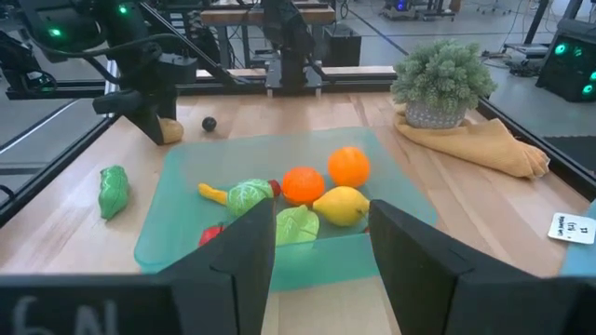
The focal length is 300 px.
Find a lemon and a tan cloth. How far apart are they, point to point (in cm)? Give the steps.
Lemon: pixel (340, 205), depth ≈ 32.3 cm
Tan cloth: pixel (484, 147), depth ≈ 43.5 cm
Gap across the image ≈ 23.7 cm
Depth gap = 43.5 − 32.3 = 11.2 cm
Straight-line distance = √(gap across the image² + depth gap²) = √(23.7² + 11.2²) = 26.2 cm
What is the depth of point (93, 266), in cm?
30.2
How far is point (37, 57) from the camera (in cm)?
66.2
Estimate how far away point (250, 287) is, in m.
0.07
